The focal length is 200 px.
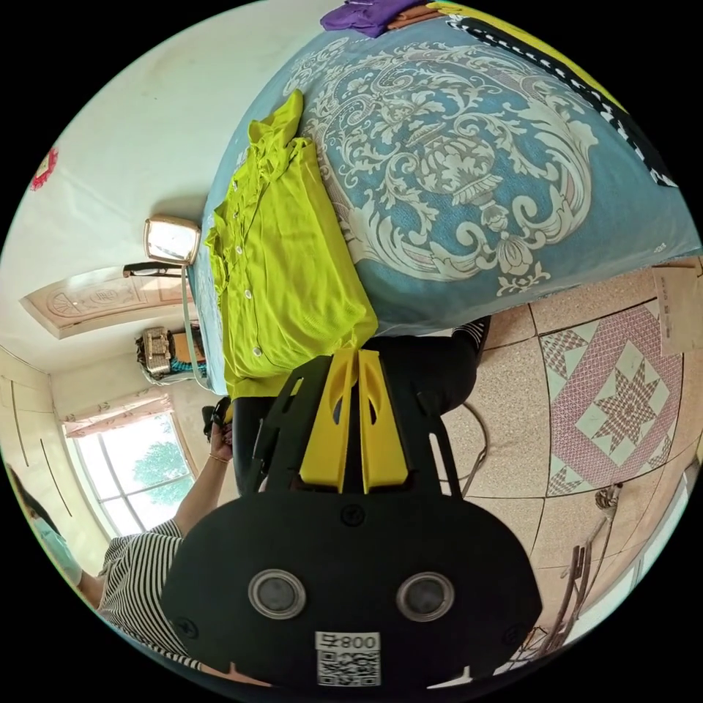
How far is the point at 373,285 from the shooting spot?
0.773 feet

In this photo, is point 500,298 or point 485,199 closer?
point 485,199

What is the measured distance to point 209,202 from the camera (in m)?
0.86

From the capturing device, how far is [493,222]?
13.4cm

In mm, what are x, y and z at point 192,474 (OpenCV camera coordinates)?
(-3028, 2216, 2736)

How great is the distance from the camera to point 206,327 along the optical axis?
3.768ft

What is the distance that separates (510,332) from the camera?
632mm

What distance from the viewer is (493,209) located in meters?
0.13

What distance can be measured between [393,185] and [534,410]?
88.5cm

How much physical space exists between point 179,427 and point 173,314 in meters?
2.07

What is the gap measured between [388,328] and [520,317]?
629 mm

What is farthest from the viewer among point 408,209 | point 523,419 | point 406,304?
point 523,419

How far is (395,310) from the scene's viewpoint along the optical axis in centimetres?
25.4

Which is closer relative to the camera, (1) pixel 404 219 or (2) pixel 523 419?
(1) pixel 404 219

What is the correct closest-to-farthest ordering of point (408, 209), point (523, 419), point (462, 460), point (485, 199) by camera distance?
point (485, 199)
point (408, 209)
point (523, 419)
point (462, 460)

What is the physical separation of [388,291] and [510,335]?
681mm

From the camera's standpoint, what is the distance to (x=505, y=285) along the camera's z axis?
181 millimetres

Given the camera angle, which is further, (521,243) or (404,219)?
(404,219)

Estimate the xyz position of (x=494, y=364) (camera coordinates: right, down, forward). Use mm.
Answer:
(557, 33, 699)

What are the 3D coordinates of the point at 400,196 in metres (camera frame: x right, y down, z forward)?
(0.051, -0.177, 0.185)

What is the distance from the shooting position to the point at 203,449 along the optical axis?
119.15 inches

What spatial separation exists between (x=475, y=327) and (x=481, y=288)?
1.770 ft

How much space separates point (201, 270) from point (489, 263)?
5.185 ft
